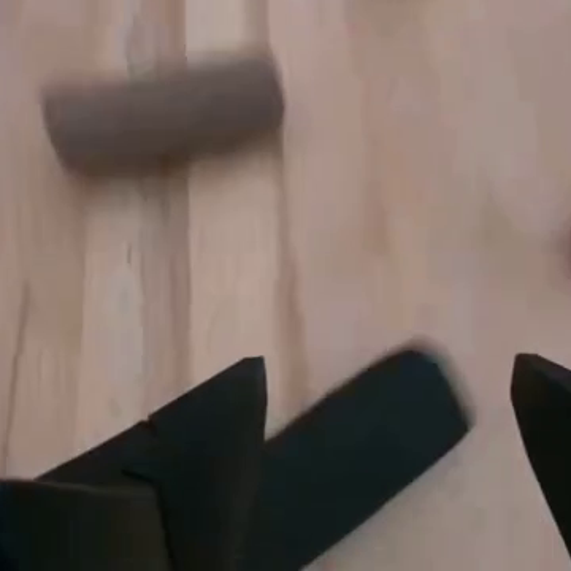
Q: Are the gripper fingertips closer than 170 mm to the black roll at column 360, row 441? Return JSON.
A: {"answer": true}
